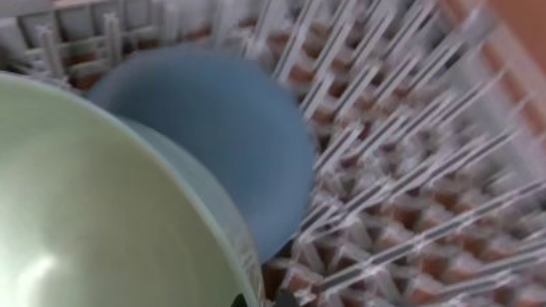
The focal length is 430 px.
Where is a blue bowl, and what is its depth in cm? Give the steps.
Pixel: (192, 91)
Endpoints: (143, 52), (306, 205)
Size in the image = sqrt((306 - 143)**2 + (205 - 52)**2) = 224 px
Real size ~ 17.4 cm
Distance = focal length * real size / size in the image = 430 * 17.4 / 224 = 33.4 cm
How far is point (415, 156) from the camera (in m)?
0.463
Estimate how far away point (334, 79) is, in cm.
49.1
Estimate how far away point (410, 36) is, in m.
0.507
